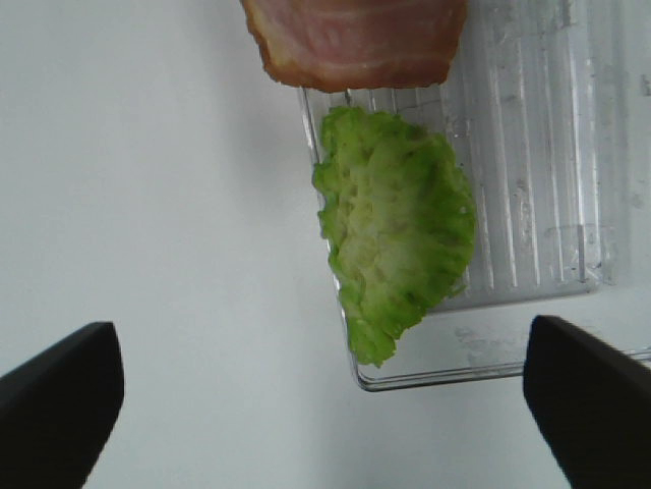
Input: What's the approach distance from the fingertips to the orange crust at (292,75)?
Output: Still 72 mm.
